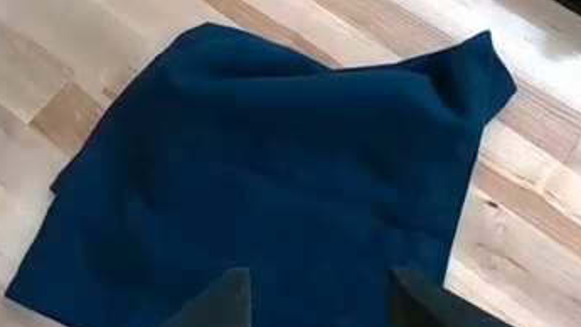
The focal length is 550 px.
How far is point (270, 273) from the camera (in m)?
0.303
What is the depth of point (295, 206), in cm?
31.0
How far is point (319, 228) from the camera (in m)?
0.309
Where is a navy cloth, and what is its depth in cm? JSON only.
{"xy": [263, 213], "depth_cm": 30.9}
